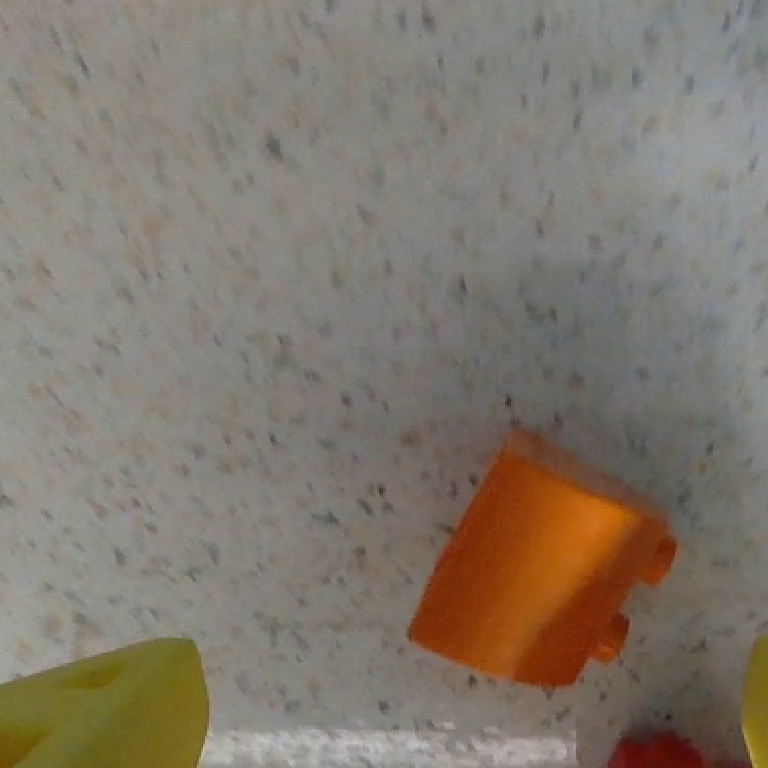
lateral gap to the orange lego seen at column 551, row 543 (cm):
1.2 to the right
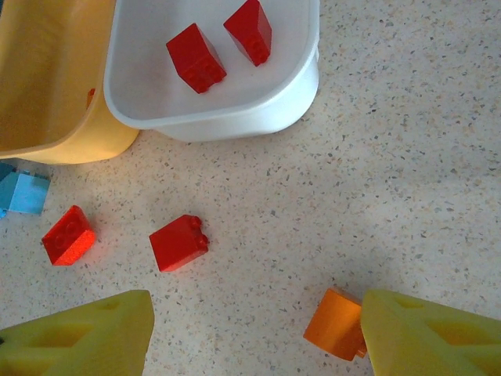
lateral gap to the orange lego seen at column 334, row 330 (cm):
4.4 to the right
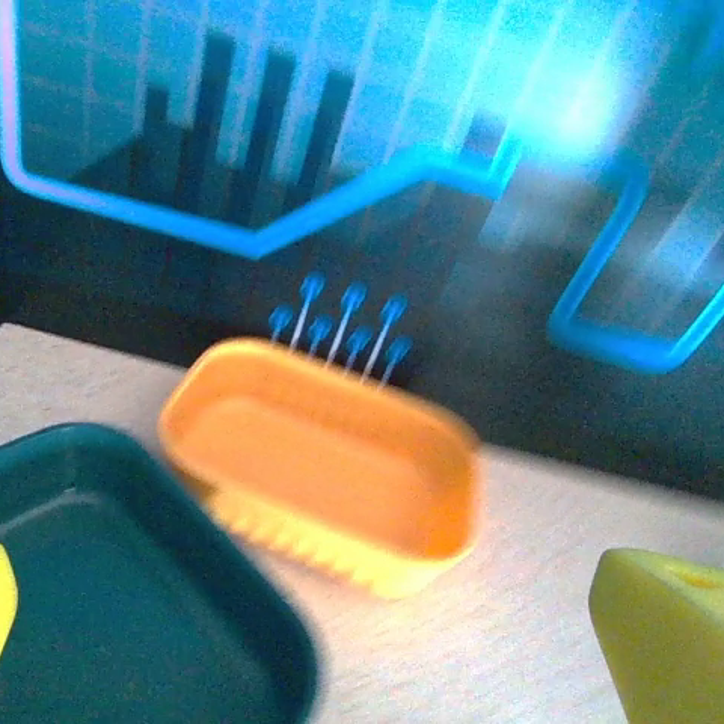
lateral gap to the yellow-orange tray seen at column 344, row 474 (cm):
3.8 to the right
